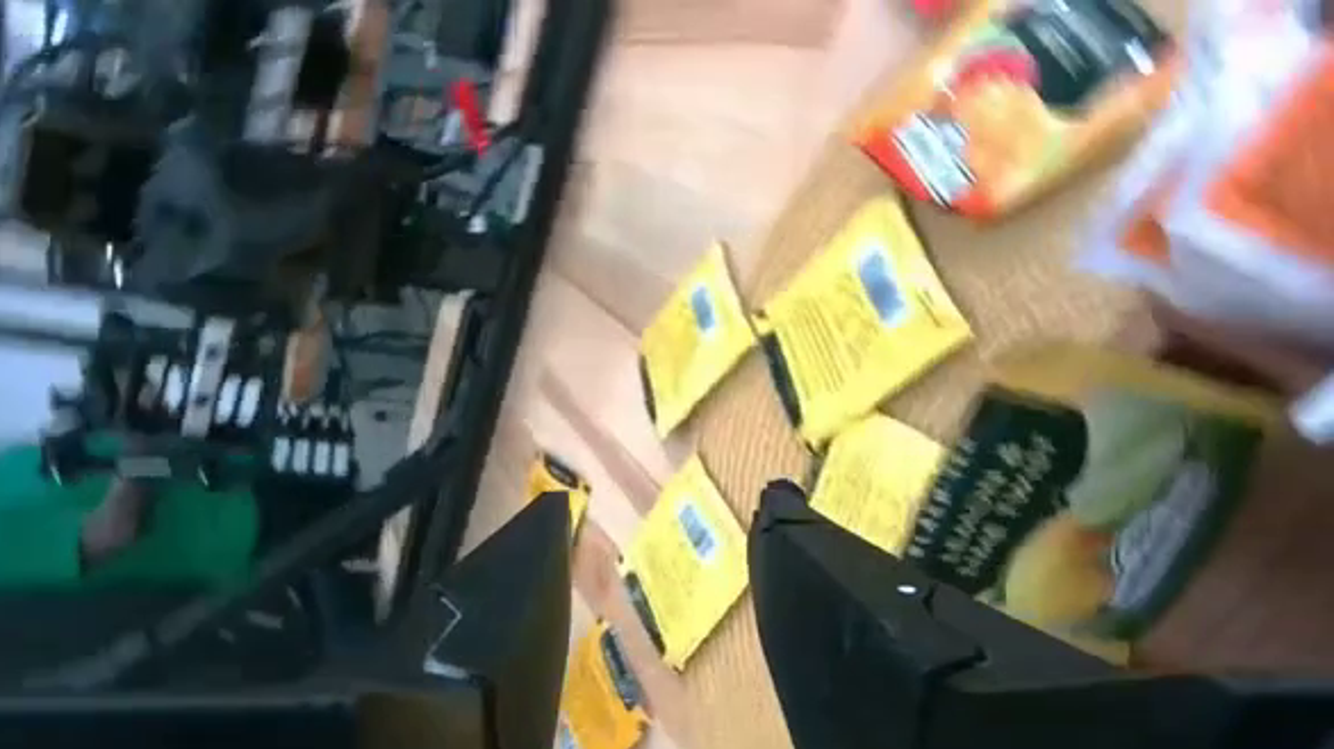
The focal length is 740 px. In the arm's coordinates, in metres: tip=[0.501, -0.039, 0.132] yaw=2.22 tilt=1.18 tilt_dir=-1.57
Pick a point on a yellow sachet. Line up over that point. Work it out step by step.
Yellow sachet: at (861, 326)
Spot straight below the gripper: (980, 543)
Error right in the image ≈ -0.077 m
Error up in the image ≈ 0.076 m
Image right, in the arm's axes = (cos(yaw), sin(yaw)) = (cos(2.22), sin(2.22)) = (-0.605, 0.797)
Image up, in the arm's axes = (-sin(yaw), cos(yaw)) = (-0.797, -0.605)
Move = error right · image right + error up · image up = -0.077 · (-0.605, 0.797) + 0.076 · (-0.797, -0.605) = (-0.014, -0.107) m
New position = tip + move = (0.501, -0.039) + (-0.014, -0.107) = (0.487, -0.146) m
Distance to move = √((-0.014)² + (-0.107)²) = 0.108 m
Lined up before moving (within 0.02 m)? 0.108 ≥ 0.02, so no
